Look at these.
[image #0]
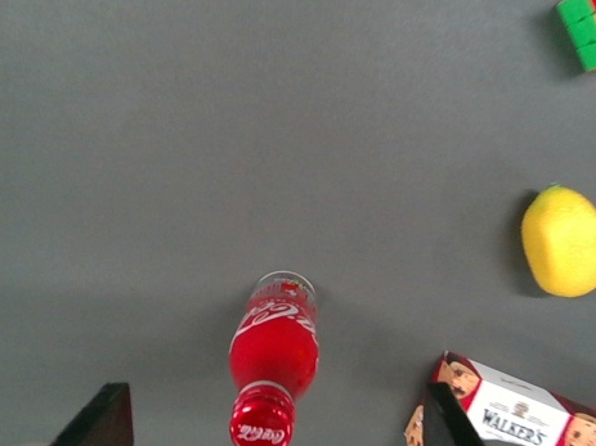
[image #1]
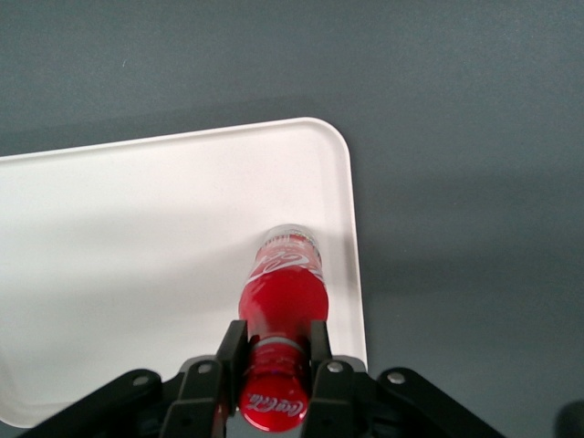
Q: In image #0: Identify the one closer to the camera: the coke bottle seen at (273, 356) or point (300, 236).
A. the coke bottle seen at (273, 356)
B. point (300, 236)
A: A
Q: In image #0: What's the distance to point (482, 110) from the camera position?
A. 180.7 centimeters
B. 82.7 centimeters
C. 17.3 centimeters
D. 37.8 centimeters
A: D
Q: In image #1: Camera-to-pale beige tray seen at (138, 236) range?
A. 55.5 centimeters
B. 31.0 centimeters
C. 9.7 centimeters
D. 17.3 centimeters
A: B
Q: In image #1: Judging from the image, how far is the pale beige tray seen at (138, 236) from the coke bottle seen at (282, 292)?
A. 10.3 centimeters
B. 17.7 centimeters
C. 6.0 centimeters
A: B
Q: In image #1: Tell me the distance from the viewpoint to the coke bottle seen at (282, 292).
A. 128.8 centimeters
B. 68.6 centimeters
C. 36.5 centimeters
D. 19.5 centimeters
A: D
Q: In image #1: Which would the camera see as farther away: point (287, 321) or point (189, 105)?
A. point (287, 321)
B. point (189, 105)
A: B
